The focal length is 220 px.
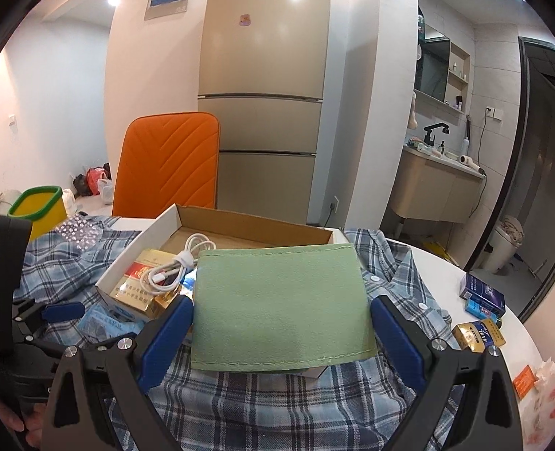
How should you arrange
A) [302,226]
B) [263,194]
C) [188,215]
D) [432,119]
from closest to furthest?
[302,226]
[188,215]
[263,194]
[432,119]

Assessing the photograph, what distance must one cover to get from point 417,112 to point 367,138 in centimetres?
76.9

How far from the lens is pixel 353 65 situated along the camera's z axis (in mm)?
1006

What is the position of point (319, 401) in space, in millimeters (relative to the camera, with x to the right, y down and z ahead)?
(34, 147, 142)

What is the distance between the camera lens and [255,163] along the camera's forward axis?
939 millimetres

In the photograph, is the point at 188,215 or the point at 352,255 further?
the point at 188,215

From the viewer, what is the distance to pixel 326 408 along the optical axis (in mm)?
134

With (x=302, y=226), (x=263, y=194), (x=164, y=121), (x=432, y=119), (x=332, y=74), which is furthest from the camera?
(x=432, y=119)

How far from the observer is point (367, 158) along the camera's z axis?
1.017 meters

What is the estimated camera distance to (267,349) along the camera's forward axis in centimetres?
9.6

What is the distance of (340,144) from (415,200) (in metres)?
0.576

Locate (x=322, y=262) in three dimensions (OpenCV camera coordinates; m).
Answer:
(0.025, 0.020, 0.121)

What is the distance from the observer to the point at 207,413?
0.405ft

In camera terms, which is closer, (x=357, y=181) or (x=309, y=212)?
(x=357, y=181)

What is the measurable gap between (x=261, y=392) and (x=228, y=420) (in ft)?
0.129

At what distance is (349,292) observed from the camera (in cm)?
11.1

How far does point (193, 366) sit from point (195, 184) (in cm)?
47.4

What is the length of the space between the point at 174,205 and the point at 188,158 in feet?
0.787

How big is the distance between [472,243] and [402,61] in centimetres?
145.9

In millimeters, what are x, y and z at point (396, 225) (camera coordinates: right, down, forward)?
(988, -6, 1680)

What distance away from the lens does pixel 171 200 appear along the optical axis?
54.7cm

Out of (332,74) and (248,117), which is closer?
(248,117)

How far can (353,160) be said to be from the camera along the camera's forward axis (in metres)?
1.105
